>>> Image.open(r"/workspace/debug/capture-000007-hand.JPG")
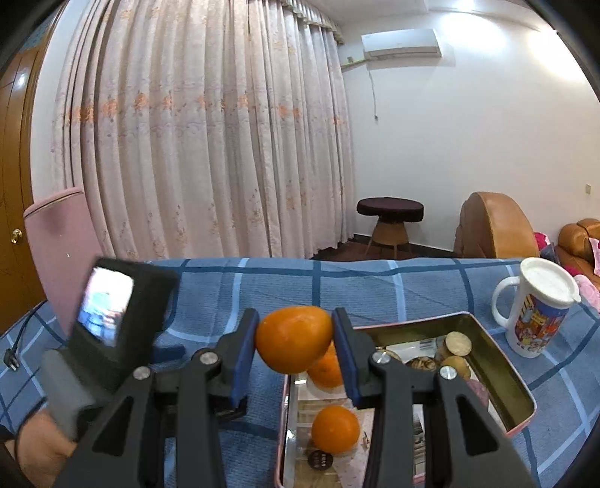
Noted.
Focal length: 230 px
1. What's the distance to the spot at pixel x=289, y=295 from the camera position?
0.288 meters
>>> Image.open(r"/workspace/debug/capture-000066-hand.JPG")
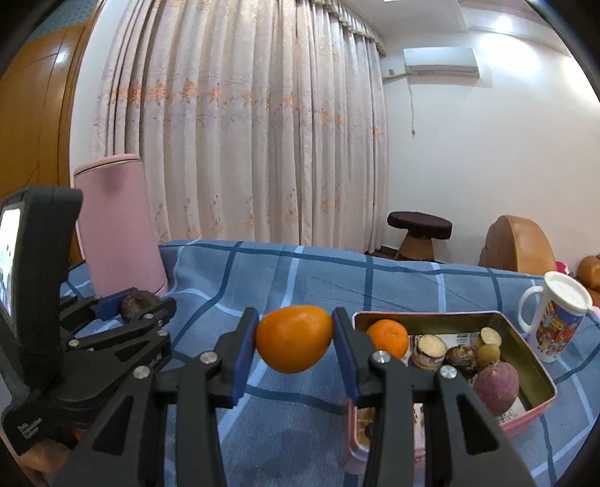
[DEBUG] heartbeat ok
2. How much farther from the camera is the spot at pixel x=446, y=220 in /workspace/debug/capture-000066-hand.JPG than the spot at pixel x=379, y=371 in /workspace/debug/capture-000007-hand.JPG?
1.673 meters
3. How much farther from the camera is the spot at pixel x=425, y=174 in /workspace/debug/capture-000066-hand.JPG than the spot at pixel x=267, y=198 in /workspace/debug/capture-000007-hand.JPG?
0.578 meters
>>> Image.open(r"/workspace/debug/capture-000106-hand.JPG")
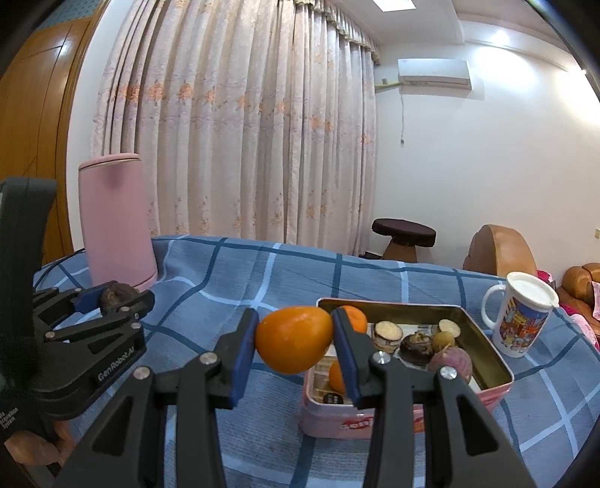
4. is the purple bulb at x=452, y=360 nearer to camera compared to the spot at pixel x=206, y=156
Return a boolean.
True
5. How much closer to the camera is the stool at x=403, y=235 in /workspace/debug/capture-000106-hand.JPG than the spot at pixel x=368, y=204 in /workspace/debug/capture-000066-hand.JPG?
0.336 meters
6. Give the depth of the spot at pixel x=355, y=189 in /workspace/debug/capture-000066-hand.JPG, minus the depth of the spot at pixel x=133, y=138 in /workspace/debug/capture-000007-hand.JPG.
1.231 meters
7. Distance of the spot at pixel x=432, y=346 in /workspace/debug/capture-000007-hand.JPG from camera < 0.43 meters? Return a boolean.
True
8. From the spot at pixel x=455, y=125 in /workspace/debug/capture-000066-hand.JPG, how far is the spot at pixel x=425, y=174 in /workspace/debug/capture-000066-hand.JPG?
0.675 meters
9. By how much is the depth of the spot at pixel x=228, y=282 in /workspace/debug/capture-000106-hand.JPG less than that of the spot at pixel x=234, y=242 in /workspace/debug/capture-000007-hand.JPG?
1.004 meters
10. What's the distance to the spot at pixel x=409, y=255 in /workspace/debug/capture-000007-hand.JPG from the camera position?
2.087 meters
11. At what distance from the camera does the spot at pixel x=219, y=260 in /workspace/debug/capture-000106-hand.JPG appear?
0.381 meters
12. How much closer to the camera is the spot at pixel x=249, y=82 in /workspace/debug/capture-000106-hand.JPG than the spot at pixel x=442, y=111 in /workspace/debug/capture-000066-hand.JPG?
0.565 meters
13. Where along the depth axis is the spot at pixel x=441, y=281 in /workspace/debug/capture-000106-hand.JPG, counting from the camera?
0.308 meters
